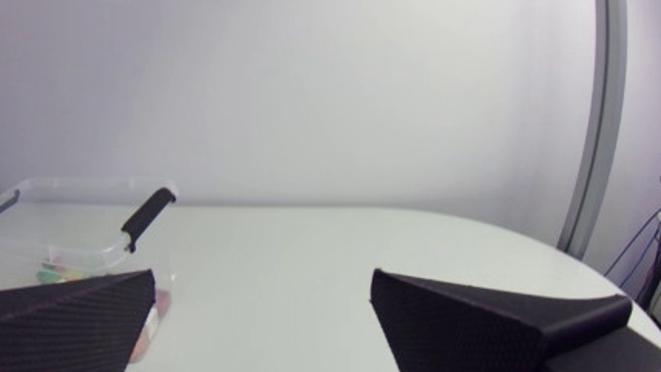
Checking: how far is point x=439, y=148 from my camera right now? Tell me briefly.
76 cm from the camera.
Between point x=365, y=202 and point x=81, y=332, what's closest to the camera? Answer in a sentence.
That's point x=81, y=332.
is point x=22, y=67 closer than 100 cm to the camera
yep
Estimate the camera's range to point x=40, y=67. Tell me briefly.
Roughly 57 cm.
